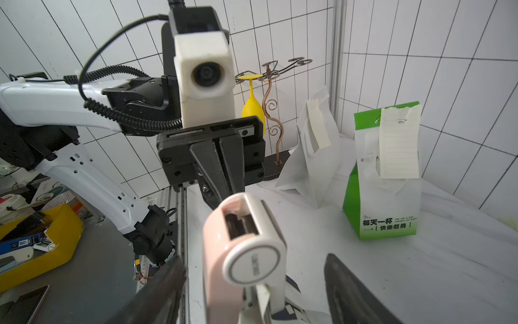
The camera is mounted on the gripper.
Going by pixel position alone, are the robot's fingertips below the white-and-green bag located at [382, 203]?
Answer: Yes.
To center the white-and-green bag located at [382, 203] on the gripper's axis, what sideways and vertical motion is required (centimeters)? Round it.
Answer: Right: 27 centimeters / down: 15 centimeters.
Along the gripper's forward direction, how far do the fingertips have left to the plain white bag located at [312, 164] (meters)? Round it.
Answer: 0.36 meters.
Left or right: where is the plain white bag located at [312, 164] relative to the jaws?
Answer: Right.
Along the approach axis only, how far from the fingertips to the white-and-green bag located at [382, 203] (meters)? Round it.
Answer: 0.24 meters.
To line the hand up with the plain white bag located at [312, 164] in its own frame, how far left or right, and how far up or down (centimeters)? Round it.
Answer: Right: 15 centimeters / down: 13 centimeters.
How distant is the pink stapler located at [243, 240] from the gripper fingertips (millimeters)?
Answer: 37 millimeters.
